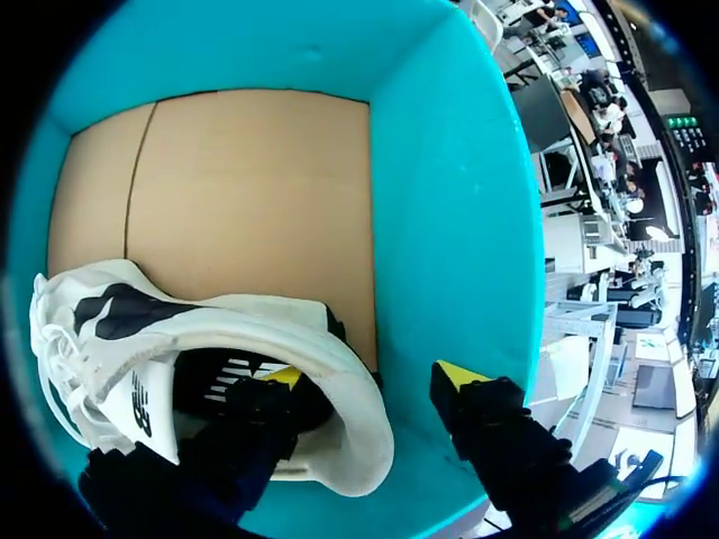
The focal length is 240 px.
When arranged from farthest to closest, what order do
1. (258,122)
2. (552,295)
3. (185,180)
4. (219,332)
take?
(552,295) > (258,122) > (185,180) > (219,332)

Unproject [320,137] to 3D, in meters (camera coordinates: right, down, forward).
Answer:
(-0.045, -0.114, 0.167)

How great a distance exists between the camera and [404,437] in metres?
0.159

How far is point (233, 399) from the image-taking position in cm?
6.1

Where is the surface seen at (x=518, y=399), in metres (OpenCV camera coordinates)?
(0.049, 0.043, 0.063)

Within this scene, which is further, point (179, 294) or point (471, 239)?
point (179, 294)

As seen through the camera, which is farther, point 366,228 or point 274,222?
point 366,228

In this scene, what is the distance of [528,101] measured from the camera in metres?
0.655

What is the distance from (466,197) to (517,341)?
0.227 ft

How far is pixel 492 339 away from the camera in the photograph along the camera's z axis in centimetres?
9.4

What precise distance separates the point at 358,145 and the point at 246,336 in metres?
0.178

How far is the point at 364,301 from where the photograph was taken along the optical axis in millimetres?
191

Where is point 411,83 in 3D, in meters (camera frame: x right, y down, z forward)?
(0.025, -0.135, 0.124)

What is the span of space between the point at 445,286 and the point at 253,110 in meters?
0.198

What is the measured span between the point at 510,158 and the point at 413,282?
0.092 metres

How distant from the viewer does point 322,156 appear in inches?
6.66

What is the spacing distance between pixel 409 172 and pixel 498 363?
4.79 inches

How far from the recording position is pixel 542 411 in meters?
2.087

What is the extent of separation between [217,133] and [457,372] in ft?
0.739

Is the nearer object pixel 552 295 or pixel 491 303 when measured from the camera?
pixel 491 303

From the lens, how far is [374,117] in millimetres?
176

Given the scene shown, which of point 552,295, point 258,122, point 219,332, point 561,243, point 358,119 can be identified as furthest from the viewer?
point 552,295

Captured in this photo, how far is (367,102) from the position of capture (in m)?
0.184
